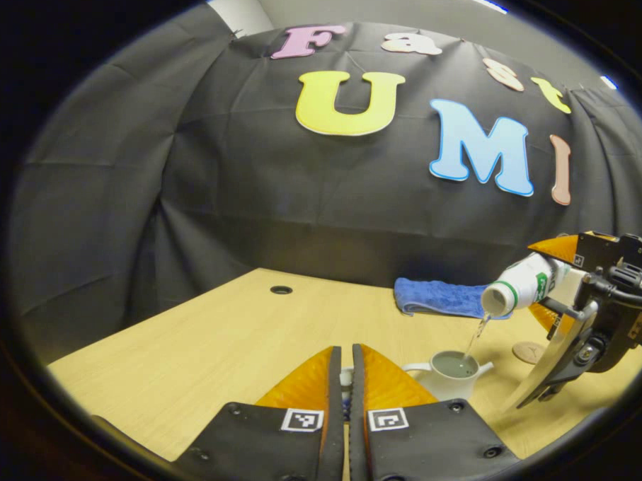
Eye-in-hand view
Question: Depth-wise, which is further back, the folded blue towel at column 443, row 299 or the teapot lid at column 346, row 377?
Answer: the folded blue towel

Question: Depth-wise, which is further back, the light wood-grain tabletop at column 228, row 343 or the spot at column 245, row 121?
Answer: the spot at column 245, row 121

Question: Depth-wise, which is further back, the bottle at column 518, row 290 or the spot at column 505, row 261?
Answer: the spot at column 505, row 261

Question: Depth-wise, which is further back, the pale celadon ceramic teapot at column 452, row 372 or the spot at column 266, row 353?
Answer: the spot at column 266, row 353

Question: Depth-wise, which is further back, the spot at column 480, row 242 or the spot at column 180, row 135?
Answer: the spot at column 180, row 135

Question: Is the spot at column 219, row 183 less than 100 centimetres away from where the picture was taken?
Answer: yes

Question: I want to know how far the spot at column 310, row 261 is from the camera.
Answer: 72.1 centimetres

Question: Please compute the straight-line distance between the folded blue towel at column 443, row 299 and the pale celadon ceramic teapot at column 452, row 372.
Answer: 35.8 centimetres

